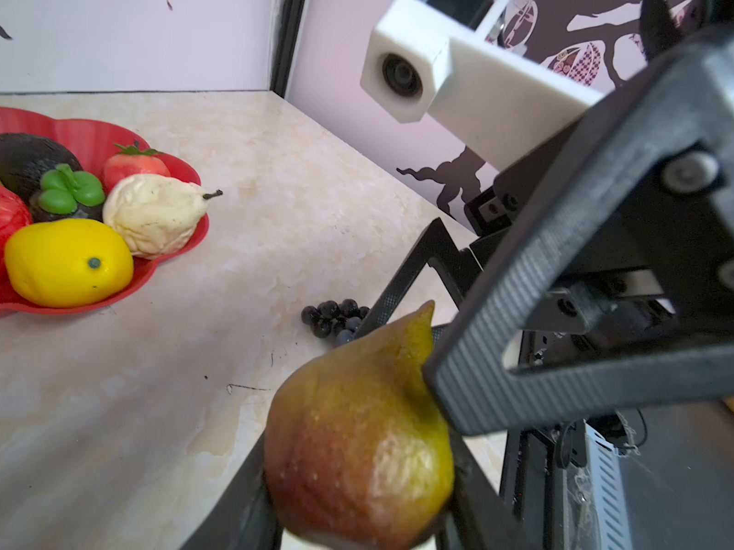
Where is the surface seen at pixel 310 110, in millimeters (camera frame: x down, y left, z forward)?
(-394, 145, 766)

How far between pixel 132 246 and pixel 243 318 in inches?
4.26

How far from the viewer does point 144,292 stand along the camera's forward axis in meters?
0.27

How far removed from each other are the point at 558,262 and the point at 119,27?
0.69 meters

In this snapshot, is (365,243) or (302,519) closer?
(302,519)

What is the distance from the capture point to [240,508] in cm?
6.2

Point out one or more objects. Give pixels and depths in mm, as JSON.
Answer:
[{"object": "brown-green fig", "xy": [357, 448], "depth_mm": 64}]

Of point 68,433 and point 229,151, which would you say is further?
point 229,151

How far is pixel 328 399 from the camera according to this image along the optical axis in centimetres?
7.1

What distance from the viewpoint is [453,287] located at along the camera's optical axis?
17.1cm

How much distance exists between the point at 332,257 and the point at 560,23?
0.52m

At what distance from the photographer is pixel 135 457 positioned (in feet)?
0.65

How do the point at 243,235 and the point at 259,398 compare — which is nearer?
the point at 259,398

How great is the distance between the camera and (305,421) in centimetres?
6.9

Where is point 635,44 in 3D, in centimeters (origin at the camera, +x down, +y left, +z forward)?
(-33.0, -40.7, 47.6)

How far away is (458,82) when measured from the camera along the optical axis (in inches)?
4.55

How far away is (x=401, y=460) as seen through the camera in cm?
6.4

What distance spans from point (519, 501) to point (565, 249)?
0.32 m
